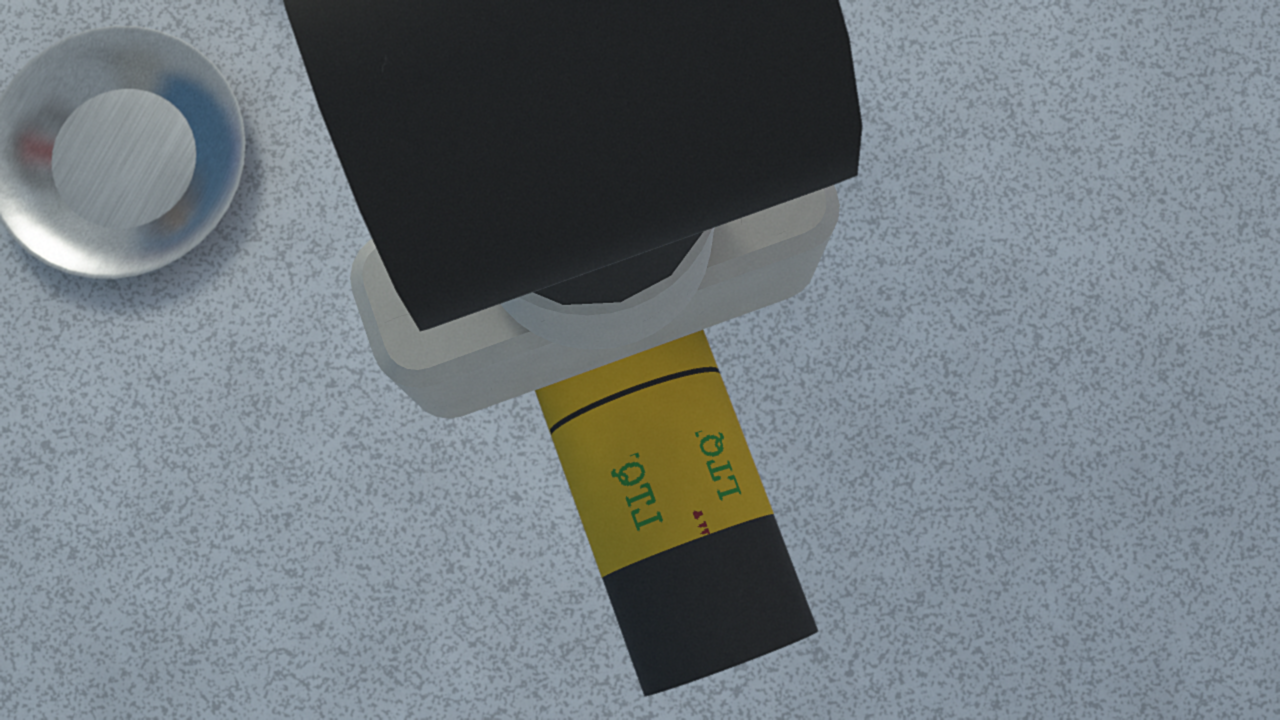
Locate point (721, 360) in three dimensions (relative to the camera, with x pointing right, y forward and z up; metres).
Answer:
(0.047, 0.830, 0.000)

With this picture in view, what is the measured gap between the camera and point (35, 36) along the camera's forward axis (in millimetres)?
867

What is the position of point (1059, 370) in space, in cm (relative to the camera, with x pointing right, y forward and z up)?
(24.2, 82.7, -0.6)

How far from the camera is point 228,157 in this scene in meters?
0.837

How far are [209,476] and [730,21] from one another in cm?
67.0

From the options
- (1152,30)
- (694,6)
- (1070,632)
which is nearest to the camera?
(694,6)

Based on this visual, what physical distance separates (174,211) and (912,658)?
497 millimetres

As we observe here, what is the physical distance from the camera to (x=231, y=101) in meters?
0.839

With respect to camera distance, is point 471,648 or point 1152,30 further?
point 1152,30

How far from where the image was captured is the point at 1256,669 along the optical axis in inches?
31.45

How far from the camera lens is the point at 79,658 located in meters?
0.808

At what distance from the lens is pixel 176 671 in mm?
806

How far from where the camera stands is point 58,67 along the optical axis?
848 mm

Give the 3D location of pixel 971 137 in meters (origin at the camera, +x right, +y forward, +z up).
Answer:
(0.196, 0.849, 0.132)

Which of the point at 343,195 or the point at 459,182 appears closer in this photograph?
the point at 459,182

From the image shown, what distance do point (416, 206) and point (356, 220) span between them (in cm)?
64.4

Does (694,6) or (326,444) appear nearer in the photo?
(694,6)

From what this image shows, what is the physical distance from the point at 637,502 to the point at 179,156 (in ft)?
1.687

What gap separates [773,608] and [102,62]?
60.1 cm

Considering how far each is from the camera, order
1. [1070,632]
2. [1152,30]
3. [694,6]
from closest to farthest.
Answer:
[694,6], [1070,632], [1152,30]

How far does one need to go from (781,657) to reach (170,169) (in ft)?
1.492

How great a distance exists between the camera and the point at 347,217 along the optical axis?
84.6 centimetres

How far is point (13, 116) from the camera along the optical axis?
0.842m
